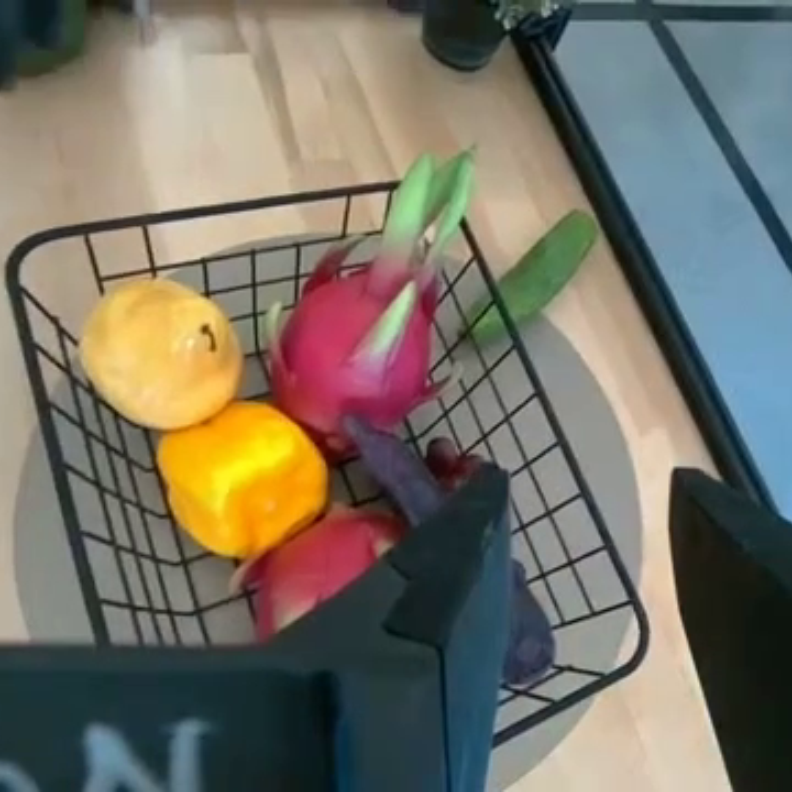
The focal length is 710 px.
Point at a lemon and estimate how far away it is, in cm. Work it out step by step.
Location: (161, 353)
Opposite edges: (103, 294), (218, 409)
Size in pixels = √((218 − 103)² + (409 − 294)²) = 163 px
True size ≈ 7.7 cm
Distance from the camera = focal length × true size / size in pixels = 710 × 7.7 / 163 = 33.5 cm
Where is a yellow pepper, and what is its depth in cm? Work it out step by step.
Location: (240, 485)
Opposite edges: (172, 513), (316, 446)
Size in pixels = √((316 − 172)² + (513 − 446)²) = 159 px
True size ≈ 8.2 cm
Distance from the camera = focal length × true size / size in pixels = 710 × 8.2 / 159 = 36.6 cm
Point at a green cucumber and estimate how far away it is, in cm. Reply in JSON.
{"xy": [531, 276], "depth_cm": 52.7}
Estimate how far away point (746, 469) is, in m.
0.547
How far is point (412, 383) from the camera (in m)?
0.399
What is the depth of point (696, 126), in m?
2.053
